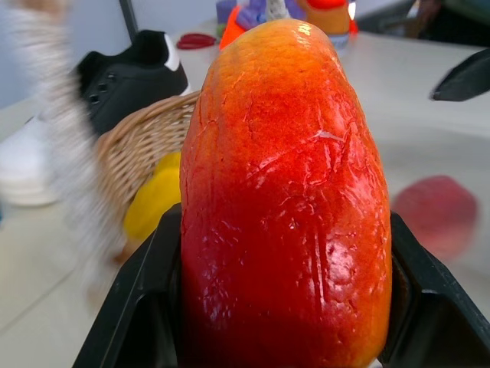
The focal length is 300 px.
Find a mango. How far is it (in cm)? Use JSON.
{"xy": [287, 207], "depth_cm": 5.6}
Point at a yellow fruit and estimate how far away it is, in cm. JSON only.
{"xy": [153, 201], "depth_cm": 22.4}
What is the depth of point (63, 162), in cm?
11.8
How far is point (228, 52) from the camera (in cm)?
8.0
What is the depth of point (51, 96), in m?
0.108
